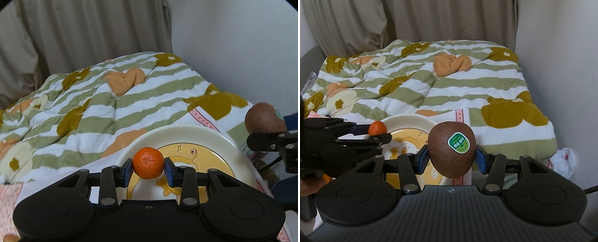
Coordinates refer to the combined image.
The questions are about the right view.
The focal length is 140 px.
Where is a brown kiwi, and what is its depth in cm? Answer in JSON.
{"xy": [451, 151], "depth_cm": 11.6}
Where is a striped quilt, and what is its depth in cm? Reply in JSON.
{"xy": [439, 87], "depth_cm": 68.0}
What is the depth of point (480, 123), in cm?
43.0
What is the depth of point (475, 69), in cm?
71.7
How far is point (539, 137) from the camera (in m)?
0.342
